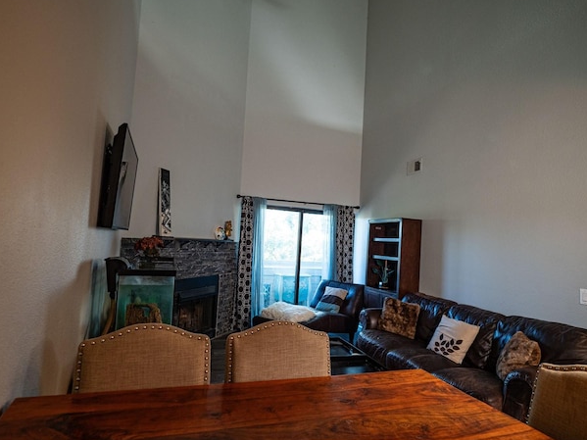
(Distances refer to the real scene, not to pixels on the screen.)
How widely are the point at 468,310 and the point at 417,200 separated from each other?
1.72 m

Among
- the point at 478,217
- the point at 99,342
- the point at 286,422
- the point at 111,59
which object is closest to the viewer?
the point at 286,422

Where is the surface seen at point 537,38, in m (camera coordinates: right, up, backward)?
(2.38, 1.77, -3.26)

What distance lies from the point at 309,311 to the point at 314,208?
1.83 m

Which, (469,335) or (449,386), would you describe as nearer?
(449,386)

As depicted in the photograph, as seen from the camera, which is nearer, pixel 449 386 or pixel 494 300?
pixel 449 386

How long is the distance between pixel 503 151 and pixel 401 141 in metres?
1.72

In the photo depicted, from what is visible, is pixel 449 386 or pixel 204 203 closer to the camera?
pixel 449 386

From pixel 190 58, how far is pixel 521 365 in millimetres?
4999

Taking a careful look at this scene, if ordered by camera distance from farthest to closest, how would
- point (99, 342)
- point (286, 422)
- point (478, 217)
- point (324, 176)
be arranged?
1. point (324, 176)
2. point (478, 217)
3. point (99, 342)
4. point (286, 422)

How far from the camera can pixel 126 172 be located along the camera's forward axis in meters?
2.58

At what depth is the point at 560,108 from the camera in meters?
3.00

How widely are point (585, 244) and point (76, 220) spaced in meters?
3.68

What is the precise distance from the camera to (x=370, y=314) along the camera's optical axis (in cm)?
409

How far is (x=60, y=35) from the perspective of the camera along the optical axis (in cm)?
128

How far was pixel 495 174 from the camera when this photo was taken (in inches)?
139

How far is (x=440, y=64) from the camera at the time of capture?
4427 millimetres

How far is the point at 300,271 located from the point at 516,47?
417 cm

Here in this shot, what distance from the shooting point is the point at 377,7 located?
589 cm

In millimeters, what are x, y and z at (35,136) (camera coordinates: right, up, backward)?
(-873, 282, -1123)

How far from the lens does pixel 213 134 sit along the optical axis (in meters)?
4.89

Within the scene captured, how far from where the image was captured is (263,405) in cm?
116

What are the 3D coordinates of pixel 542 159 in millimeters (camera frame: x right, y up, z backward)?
(2323, 566, -3100)
